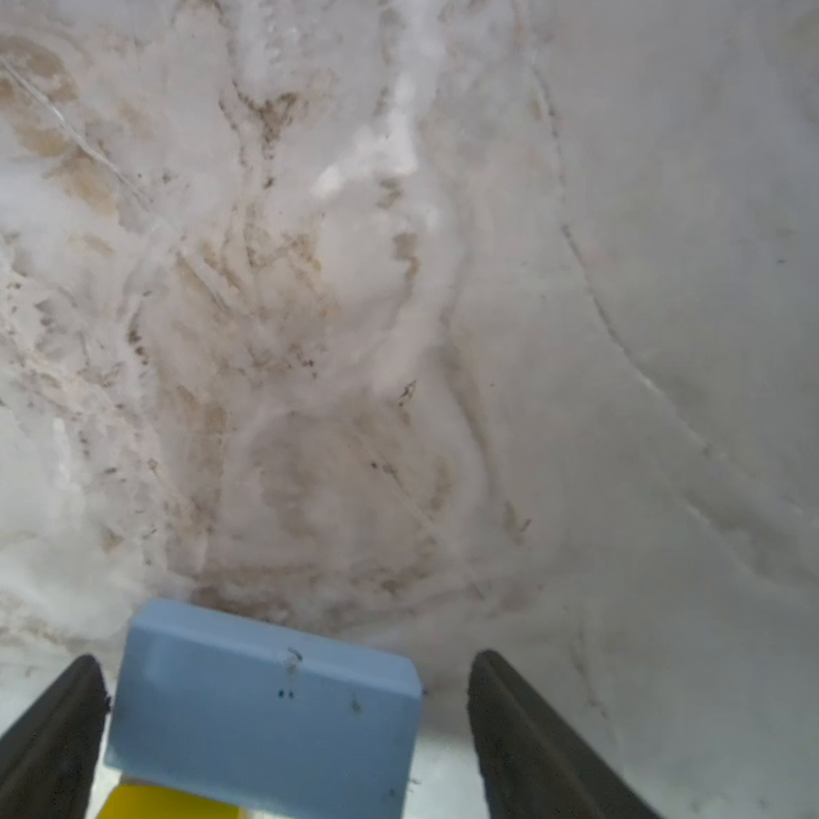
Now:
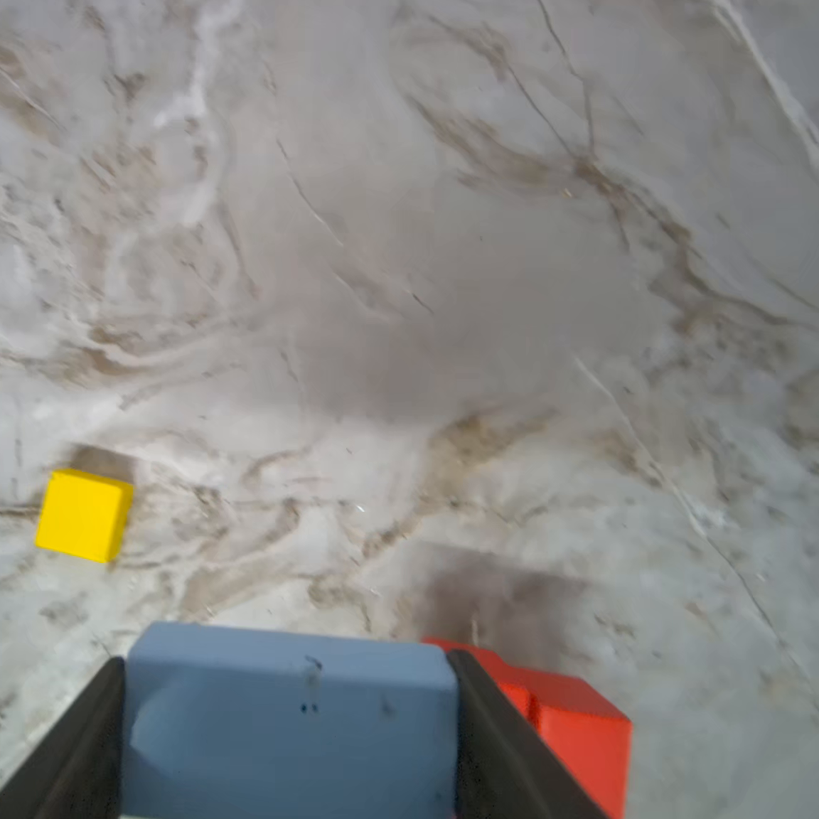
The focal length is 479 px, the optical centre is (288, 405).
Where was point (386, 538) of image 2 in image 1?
out of view
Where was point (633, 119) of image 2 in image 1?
out of view
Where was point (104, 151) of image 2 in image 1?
[222, 241]
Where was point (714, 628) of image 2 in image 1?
out of view
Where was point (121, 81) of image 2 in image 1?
[253, 106]
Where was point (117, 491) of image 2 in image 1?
out of view
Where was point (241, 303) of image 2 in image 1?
[490, 552]
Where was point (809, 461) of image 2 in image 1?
out of view
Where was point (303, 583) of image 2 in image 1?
out of view
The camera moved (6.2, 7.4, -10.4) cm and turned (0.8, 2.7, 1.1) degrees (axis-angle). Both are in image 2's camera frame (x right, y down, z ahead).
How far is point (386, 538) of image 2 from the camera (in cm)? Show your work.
In image 1: out of view, so can't triangulate
Estimated depth ≈ 20.4 cm
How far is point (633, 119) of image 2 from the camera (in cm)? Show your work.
In image 1: out of view, so can't triangulate
Estimated depth ≈ 21.4 cm
